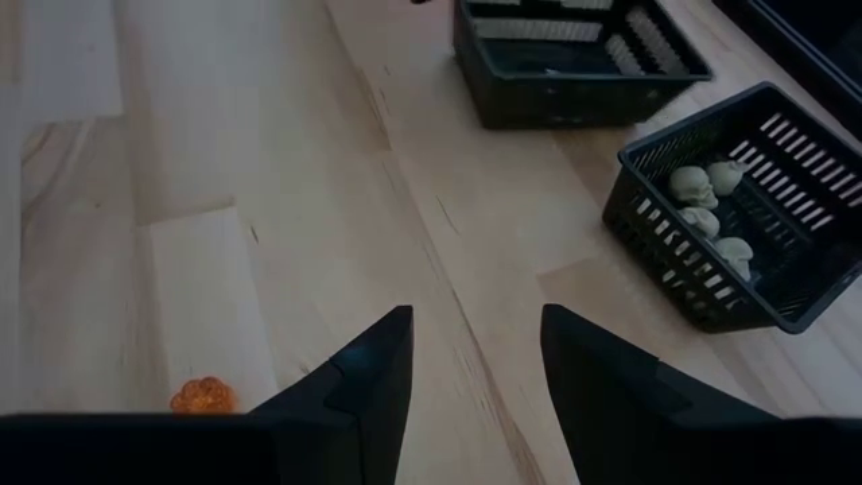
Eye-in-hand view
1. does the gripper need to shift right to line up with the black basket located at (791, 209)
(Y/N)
Y
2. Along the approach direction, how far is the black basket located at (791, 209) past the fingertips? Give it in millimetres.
182 millimetres
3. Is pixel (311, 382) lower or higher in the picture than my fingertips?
lower
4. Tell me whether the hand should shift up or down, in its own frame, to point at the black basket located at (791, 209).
down
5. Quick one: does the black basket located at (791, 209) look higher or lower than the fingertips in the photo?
higher
